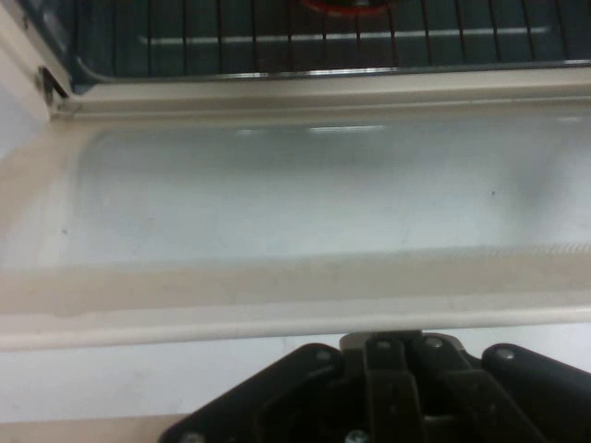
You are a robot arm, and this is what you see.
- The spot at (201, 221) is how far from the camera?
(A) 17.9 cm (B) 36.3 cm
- (B) 36.3 cm
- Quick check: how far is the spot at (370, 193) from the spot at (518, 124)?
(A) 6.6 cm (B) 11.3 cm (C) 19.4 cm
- (B) 11.3 cm
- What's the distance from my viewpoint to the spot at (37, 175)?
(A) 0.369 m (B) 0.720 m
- (A) 0.369 m
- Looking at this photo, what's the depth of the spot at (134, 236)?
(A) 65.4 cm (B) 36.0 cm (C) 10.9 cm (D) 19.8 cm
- (B) 36.0 cm
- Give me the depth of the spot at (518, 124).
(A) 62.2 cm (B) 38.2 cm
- (B) 38.2 cm
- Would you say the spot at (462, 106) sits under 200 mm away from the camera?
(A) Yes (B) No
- (B) No
